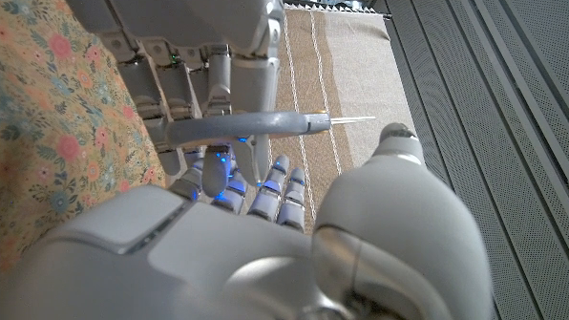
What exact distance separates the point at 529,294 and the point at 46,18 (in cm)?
177.6

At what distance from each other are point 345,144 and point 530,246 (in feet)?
3.59

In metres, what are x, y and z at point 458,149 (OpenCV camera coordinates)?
(1.058, -0.058, 1.272)

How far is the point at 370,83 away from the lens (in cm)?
80.6

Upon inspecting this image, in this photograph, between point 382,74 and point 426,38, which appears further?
point 426,38

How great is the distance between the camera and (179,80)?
6.39 inches

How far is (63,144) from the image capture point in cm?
19.2

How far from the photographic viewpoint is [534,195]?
0.97m

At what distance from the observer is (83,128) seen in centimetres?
22.4

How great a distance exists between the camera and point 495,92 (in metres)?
1.10

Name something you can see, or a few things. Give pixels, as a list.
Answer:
- grey blades [263, 127]

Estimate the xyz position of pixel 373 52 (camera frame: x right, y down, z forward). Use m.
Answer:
(0.361, -0.401, 0.859)

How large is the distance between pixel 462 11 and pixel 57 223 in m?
1.83

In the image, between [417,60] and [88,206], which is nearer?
[88,206]

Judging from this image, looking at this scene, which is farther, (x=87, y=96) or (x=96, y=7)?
(x=87, y=96)

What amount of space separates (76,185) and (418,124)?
5.587 ft

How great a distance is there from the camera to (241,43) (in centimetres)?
11.4

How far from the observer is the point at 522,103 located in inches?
39.51
